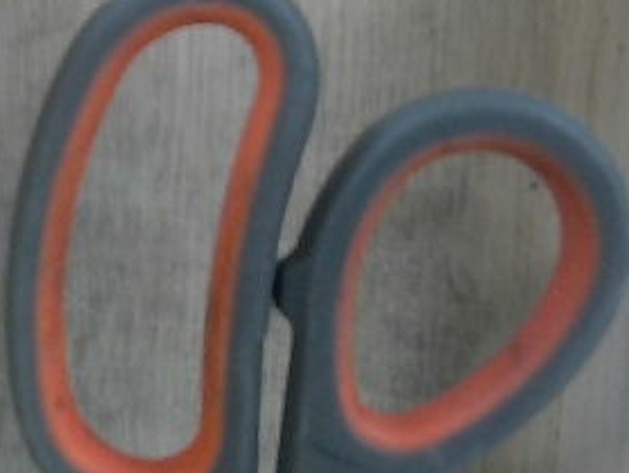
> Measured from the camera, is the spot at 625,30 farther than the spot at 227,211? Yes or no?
yes
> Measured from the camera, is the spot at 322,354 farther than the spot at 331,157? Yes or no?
no
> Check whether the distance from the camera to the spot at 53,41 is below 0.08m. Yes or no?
no
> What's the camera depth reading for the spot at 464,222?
0.217m
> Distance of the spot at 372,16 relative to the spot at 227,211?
0.081m
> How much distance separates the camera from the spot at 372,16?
0.206m
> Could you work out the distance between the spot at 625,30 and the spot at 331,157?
0.061m
